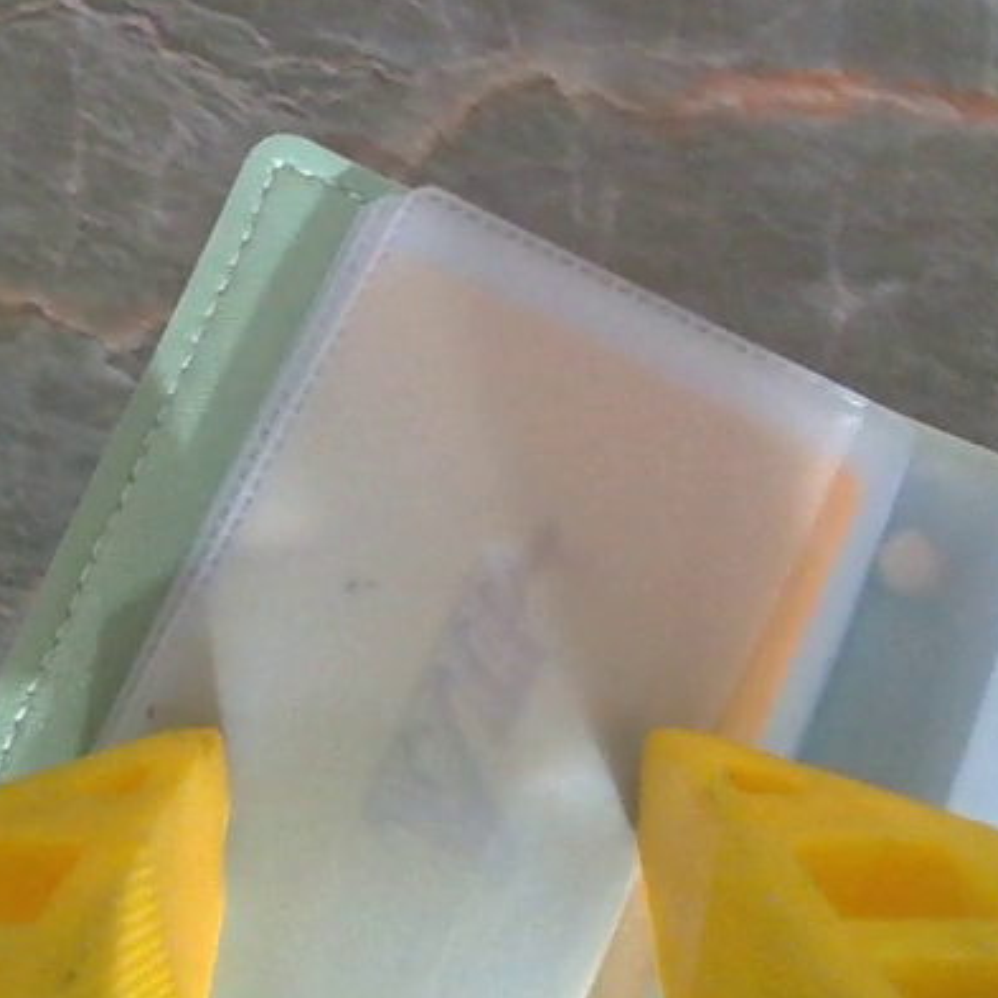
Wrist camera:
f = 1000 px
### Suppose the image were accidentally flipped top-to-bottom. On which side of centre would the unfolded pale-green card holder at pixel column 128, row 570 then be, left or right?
left

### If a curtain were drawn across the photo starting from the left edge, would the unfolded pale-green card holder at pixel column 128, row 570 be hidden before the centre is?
yes

